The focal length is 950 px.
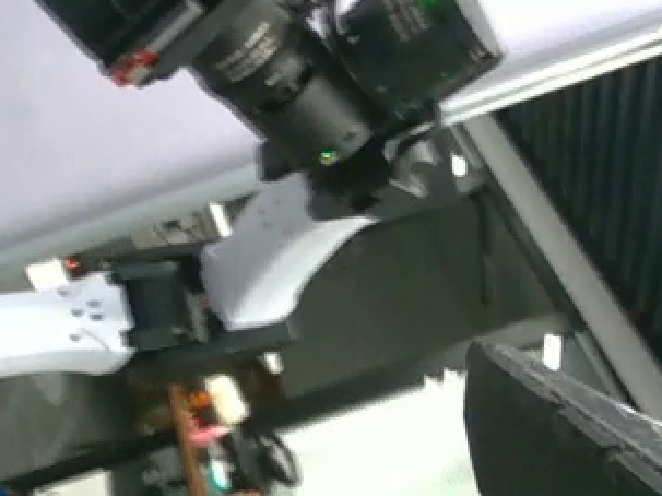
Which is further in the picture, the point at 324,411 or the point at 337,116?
the point at 324,411

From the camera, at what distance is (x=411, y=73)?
0.436m

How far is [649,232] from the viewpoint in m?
3.905

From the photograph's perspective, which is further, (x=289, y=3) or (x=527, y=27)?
(x=527, y=27)

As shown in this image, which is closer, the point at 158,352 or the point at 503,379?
the point at 503,379

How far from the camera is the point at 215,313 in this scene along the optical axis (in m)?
0.684

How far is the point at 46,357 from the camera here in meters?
0.623

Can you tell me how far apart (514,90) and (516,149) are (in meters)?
3.815

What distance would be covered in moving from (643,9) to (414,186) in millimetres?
590

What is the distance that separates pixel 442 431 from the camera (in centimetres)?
423.7

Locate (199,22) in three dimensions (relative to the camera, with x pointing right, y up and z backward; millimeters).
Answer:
(-55, 94, -387)

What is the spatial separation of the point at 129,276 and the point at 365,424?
3.631m

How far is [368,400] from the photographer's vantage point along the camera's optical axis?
166.68 inches

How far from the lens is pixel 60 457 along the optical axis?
12.582ft

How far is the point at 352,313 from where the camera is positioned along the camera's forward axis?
4.394m

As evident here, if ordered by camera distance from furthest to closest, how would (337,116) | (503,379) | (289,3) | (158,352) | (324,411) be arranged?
1. (324,411)
2. (158,352)
3. (337,116)
4. (289,3)
5. (503,379)

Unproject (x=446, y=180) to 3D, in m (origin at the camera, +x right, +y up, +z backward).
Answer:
(0.059, 0.036, -0.508)

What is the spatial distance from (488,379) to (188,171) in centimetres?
85.7

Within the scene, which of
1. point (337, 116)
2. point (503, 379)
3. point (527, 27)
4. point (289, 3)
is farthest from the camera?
point (527, 27)

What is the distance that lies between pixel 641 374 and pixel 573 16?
340.8 cm

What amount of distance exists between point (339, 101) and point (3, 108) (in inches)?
19.91

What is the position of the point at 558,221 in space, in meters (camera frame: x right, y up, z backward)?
(1.017, 0.122, -4.501)

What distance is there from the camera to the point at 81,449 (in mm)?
3851
